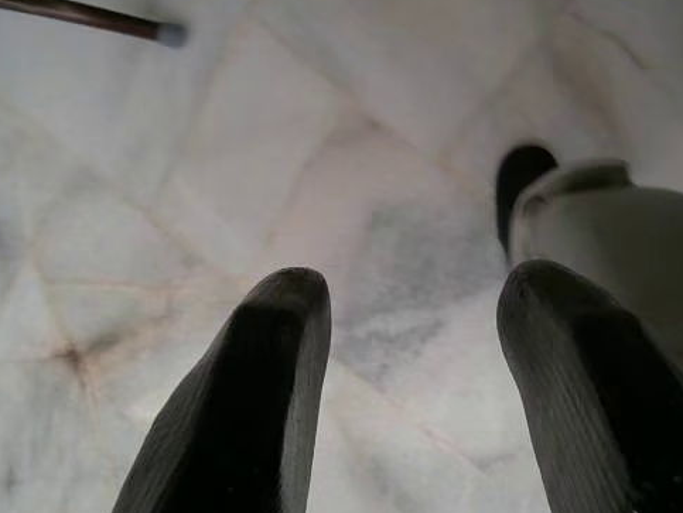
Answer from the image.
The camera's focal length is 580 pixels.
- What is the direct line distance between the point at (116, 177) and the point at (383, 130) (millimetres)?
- 313 millimetres
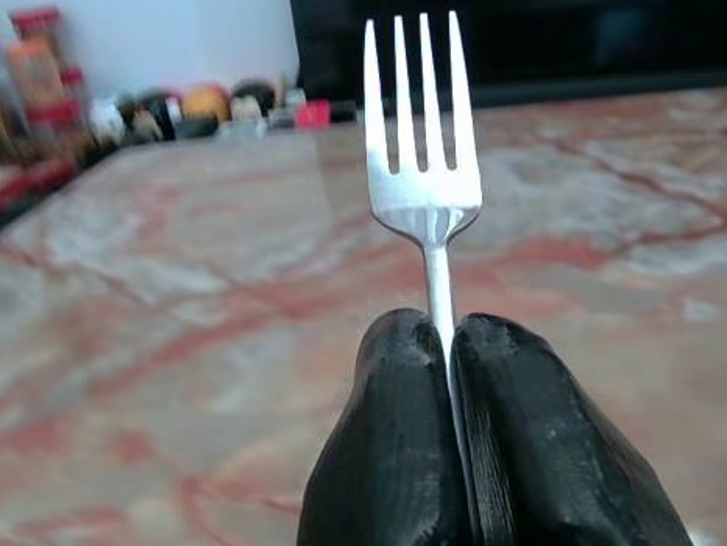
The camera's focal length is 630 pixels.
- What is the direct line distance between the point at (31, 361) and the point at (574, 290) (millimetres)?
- 306 millimetres
